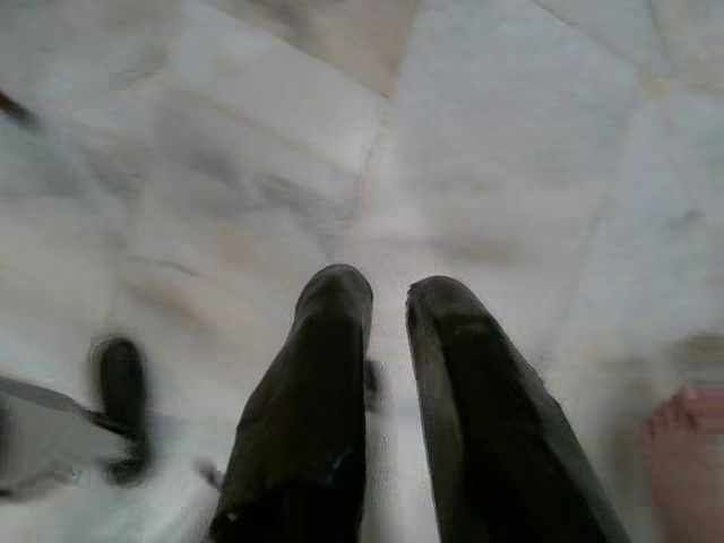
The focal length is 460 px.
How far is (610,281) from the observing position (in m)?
0.66

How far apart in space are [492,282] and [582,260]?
13.4cm

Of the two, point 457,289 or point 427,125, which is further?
point 427,125

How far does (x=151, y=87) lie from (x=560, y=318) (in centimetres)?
66.8

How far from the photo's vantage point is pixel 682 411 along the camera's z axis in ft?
1.85

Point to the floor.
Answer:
[508,135]

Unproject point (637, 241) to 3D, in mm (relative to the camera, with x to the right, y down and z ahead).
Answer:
(400, -37, 655)

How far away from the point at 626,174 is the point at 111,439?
777 mm

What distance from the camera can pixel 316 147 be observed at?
2.112 feet

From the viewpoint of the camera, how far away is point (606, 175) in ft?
2.14

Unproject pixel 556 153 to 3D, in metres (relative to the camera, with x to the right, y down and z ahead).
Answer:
(0.280, -0.162, 0.648)

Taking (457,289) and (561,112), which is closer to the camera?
(457,289)

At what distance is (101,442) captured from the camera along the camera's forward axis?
21.13 inches

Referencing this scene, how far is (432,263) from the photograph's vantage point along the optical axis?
649mm

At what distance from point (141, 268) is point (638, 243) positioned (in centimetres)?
71.1

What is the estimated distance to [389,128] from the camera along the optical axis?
2.114 feet

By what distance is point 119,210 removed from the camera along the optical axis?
0.64 meters
